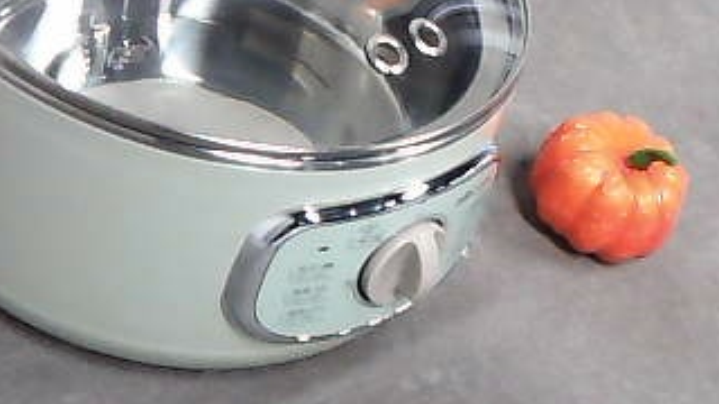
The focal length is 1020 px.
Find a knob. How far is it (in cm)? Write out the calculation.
Pixel: (405, 265)
Edges: (370, 302), (441, 231)
Size in the image = √((441 - 370)² + (302 - 231)²) = 100 px
Actual size ≈ 3.8 cm
Depth = focal length × actual size / size in the image = 1020 × 3.8 / 100 = 38.8 cm
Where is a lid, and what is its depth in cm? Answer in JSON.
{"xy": [189, 19], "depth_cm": 48.6}
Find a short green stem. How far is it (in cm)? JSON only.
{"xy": [643, 158], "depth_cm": 51.8}
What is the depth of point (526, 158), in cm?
58.2
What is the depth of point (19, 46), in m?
0.43
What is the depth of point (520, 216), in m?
0.55
